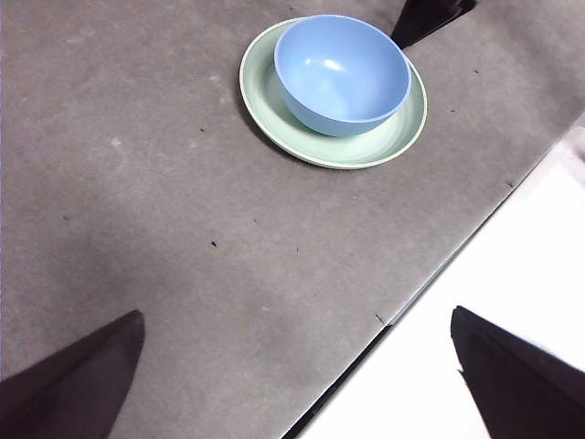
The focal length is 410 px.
<question>For the gripper to back away from the blue bowl near (344,75), is the correct image-space direction up or down?</question>
<answer>down</answer>
<question>Which sideways move, left or right, gets the gripper away from the blue bowl near (344,75)?</question>
<answer>left</answer>
<question>State whether the gripper appears to the left or right of the green plate near (366,150) in the photo.</question>
<answer>left</answer>
<question>Picture the gripper moving 50 centimeters forward the way it points: would its fingertips end up short of the blue bowl near (344,75)?</question>
<answer>No</answer>
<question>Would going 40 centimeters forward take the gripper's fingertips beyond the green plate near (366,150)?</question>
<answer>Yes</answer>
